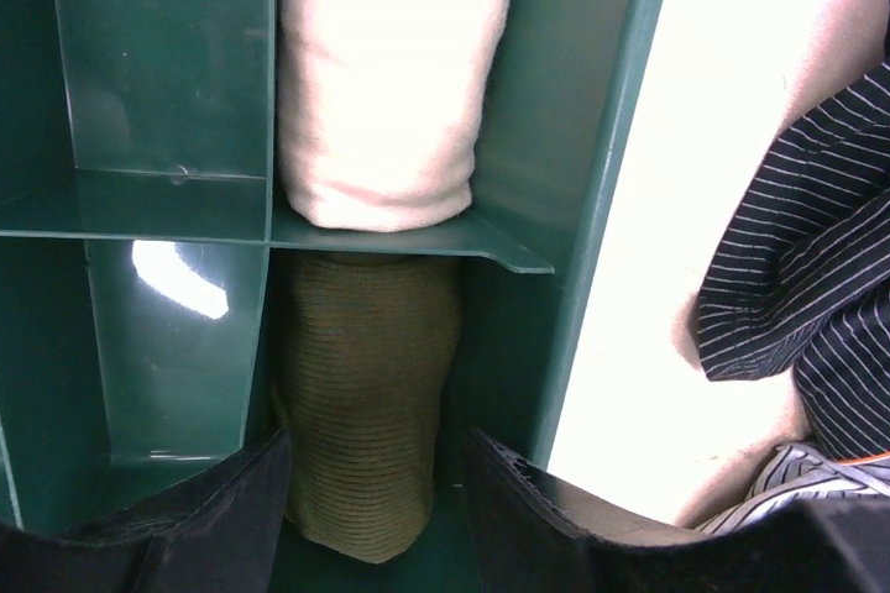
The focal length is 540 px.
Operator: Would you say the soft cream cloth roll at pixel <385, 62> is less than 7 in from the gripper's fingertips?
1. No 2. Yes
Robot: 2. Yes
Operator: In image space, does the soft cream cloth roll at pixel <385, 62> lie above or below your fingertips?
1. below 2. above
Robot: 2. above
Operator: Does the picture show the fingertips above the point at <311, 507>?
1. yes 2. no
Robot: 1. yes
